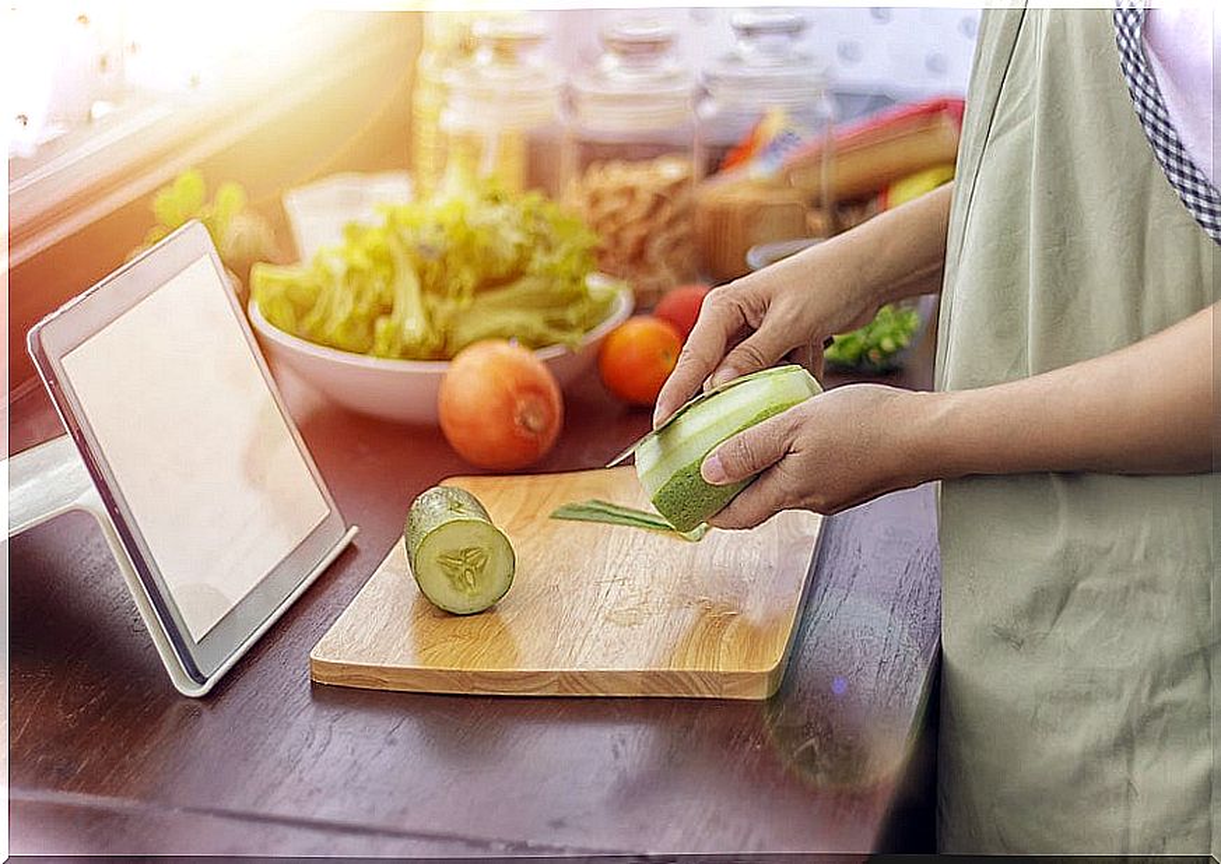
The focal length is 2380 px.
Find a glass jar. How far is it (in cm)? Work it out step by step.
Location: (635, 157)
Endpoints: (627, 17), (644, 305)
Apparent span = sqrt((644 - 627)**2 + (305 - 17)**2) = 289 px
Real span ~ 23.7 cm
Distance = focal length * real span / apparent span = 2380 * 23.7 / 289 = 195.2 cm
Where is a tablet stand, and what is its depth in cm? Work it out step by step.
Location: (76, 491)
Endpoints: (6, 460), (252, 642)
Apparent span = sqrt((252 - 6)**2 + (642 - 460)**2) = 306 px
Real span ~ 17.5 cm
Distance = focal length * real span / apparent span = 2380 * 17.5 / 306 = 136.1 cm
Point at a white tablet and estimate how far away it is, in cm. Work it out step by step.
Location: (189, 445)
Endpoints: (126, 269), (252, 634)
Apparent span = sqrt((252 - 126)**2 + (634 - 269)**2) = 386 px
Real span ~ 22.4 cm
Distance = focal length * real span / apparent span = 2380 * 22.4 / 386 = 138.1 cm
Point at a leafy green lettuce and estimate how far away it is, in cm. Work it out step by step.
Location: (444, 277)
Endpoints: (253, 299), (592, 263)
Apparent span = sqrt((592 - 253)**2 + (299 - 263)**2) = 341 px
Real span ~ 23.9 cm
Distance = focal length * real span / apparent span = 2380 * 23.9 / 341 = 166.8 cm
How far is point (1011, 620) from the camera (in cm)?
132.3
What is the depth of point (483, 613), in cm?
138.4
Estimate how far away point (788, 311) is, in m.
1.458
